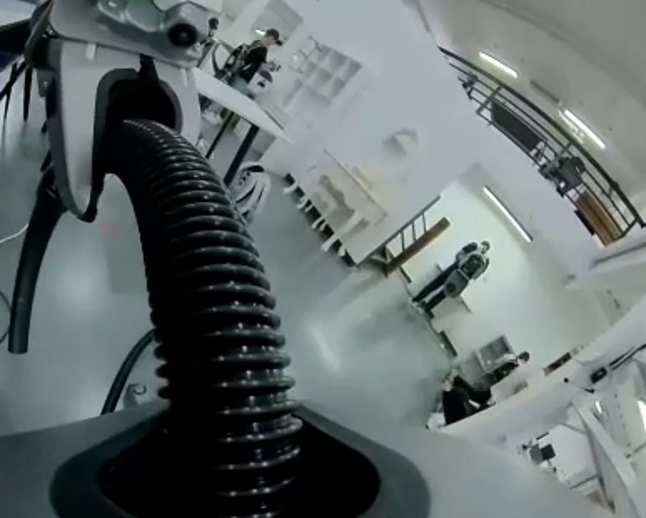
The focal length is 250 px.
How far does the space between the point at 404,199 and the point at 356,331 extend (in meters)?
1.597

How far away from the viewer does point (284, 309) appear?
5.254 ft

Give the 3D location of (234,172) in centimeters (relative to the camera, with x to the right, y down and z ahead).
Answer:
(-51.1, -53.1, 142.6)

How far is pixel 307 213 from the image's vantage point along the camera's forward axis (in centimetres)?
336.1

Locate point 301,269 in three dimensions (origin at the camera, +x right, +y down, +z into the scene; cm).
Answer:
(-17.8, 9.2, 214.9)

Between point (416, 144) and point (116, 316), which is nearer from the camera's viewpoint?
point (116, 316)

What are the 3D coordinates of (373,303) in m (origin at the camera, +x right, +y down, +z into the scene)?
(0.589, 0.505, 3.010)

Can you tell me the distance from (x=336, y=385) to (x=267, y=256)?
1.015m

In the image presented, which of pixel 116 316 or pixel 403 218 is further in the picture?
pixel 403 218

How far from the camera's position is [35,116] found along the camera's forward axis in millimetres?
850

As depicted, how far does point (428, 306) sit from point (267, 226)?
142.24 inches

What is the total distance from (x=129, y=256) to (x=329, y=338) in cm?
140.5

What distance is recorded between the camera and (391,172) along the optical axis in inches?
117.38

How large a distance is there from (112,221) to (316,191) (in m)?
2.359

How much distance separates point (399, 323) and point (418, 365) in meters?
0.590

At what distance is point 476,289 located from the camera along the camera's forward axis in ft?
15.090

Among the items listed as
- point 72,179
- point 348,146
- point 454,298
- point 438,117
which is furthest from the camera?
point 454,298

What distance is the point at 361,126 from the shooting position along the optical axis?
310.6cm

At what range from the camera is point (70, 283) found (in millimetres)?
633

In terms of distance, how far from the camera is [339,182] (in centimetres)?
279.6

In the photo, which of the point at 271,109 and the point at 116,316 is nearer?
the point at 116,316

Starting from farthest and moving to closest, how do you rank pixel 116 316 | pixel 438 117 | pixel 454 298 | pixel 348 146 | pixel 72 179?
pixel 454 298, pixel 348 146, pixel 438 117, pixel 116 316, pixel 72 179

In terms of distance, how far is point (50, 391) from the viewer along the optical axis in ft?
1.305
